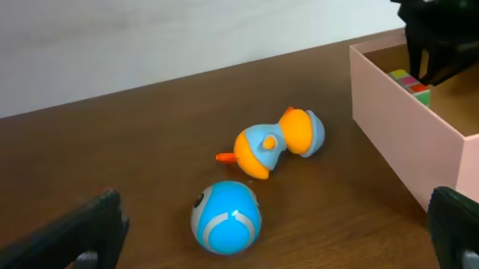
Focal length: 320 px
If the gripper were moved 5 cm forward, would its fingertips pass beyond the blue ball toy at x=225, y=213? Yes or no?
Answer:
No.
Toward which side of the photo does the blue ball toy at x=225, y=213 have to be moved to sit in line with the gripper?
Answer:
Right.
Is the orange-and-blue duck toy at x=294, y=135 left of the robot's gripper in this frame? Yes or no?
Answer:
No.
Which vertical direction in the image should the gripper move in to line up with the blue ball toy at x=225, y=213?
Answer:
Down.
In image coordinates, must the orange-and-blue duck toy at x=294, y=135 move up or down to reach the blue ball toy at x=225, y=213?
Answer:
Down.
